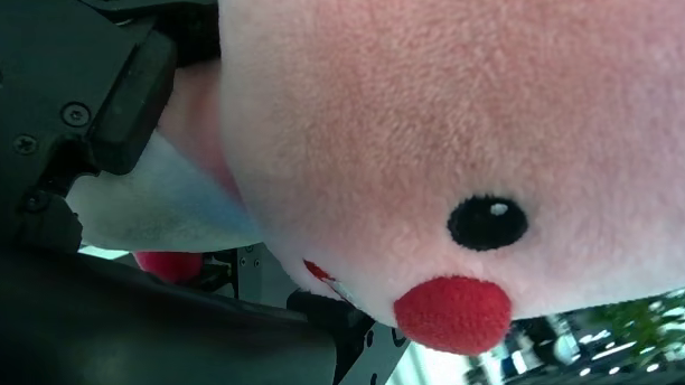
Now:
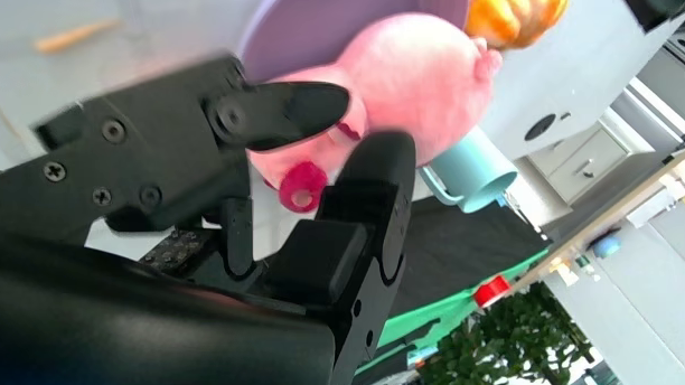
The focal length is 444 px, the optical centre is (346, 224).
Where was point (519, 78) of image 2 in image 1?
out of view
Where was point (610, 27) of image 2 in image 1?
out of view
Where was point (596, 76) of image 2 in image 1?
out of view
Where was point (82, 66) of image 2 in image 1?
out of view
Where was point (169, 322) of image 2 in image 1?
on the gripper
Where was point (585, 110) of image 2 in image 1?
out of view
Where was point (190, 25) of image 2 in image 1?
out of view
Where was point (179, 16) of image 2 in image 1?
out of view
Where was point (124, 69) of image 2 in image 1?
out of view
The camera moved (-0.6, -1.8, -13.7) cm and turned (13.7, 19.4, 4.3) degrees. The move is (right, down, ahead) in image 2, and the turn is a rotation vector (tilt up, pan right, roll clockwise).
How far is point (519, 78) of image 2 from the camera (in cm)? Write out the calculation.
Same point in image 1: out of view, so can't triangulate
Depth ≈ 52.8 cm
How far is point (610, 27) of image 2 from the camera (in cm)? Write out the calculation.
Same point in image 1: out of view, so can't triangulate
Depth ≈ 53.6 cm
